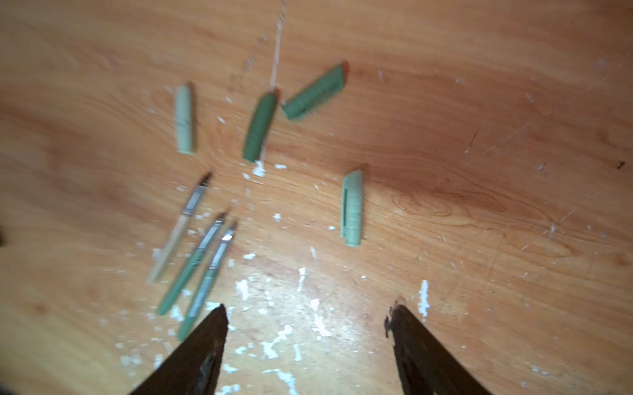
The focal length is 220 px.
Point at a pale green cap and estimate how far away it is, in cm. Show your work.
Pixel: (353, 208)
Edge pixels: (350, 246), (353, 171)
Size in the image = sqrt((353 - 350)^2 + (246 - 171)^2) = 75 px
Physical size: about 5.7 cm
Distance = focal length * physical size / size in the image = 220 * 5.7 / 75 = 16.7 cm
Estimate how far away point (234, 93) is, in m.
0.207
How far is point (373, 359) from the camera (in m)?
0.191
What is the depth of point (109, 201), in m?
0.240
